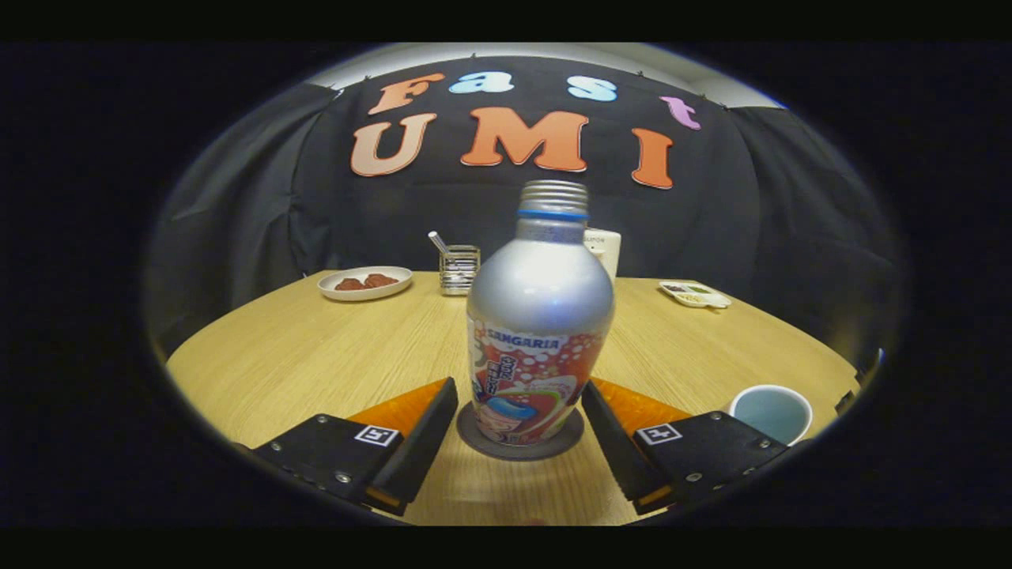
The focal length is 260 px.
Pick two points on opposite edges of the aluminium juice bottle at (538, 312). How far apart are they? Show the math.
True span ≈ 6.5 cm
Opposite edges: (467, 312), (613, 312)
Span in the image = 613 - 467 = 146 px
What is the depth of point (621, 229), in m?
0.71
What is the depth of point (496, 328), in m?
0.11
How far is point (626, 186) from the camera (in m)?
0.66
